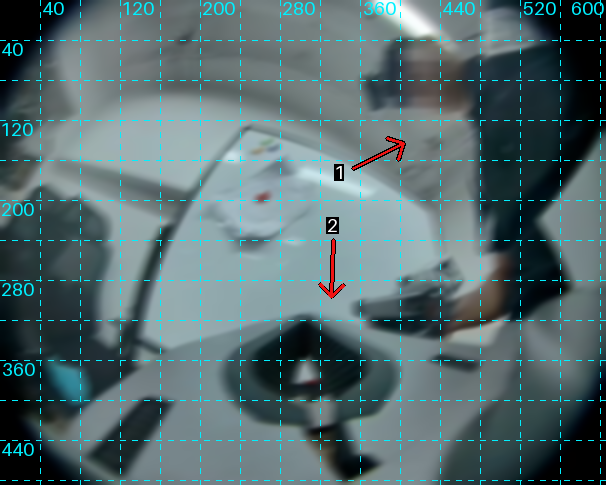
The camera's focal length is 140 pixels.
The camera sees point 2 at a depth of 15.2 inches.
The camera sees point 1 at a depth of 53.3 inches.
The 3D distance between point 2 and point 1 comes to 81.6 inches.
